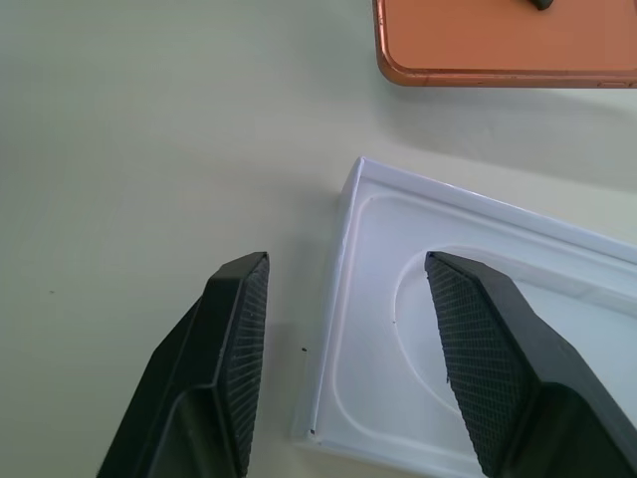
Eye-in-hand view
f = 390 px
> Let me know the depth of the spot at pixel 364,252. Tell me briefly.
The camera sees the spot at pixel 364,252 at a depth of 5.5 in.
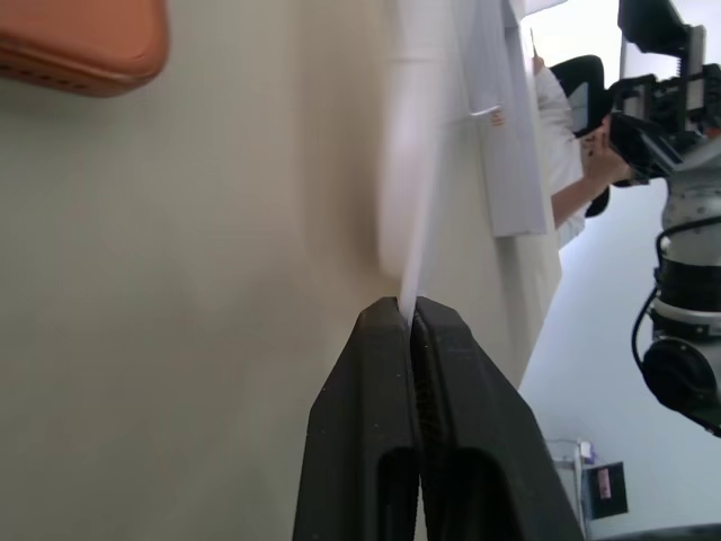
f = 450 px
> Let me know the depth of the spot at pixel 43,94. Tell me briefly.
The camera sees the spot at pixel 43,94 at a depth of 2.8 in.
